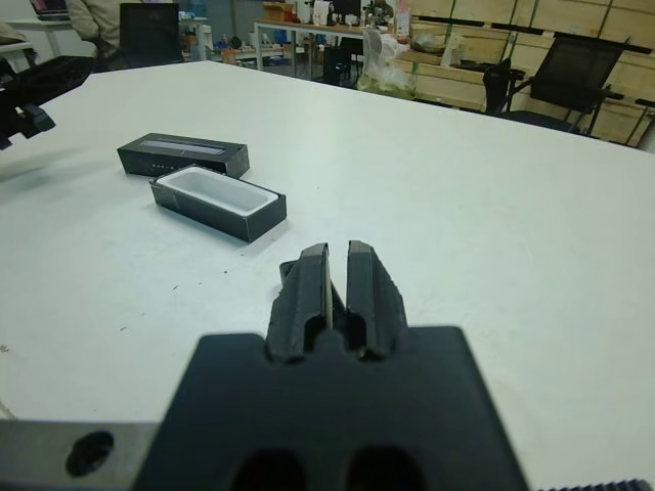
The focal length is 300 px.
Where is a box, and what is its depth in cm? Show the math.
Location: (154, 155)
Endpoints: (119, 154), (247, 156)
Size in the image = sqrt((247 - 119)**2 + (156 - 154)**2) = 128 px
Physical size ~ 12.2 cm
Distance from the camera = focal length * physical size / size in the image = 300 * 12.2 / 128 = 28.6 cm
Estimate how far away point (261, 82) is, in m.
0.71
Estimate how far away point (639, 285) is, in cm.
22.5
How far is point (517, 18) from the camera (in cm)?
202.7
